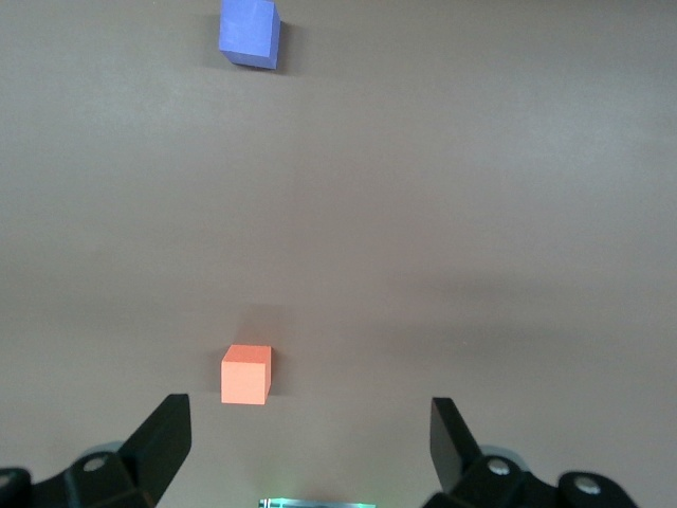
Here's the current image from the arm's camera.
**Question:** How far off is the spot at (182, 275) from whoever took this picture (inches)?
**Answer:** Roughly 23.1in from the viewpoint.

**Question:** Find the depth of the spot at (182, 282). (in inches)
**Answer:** Looks like 23.2in.

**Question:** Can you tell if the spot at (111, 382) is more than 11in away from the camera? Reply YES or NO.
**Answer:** YES

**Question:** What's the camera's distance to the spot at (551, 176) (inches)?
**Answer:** Somewhere near 22.6in.

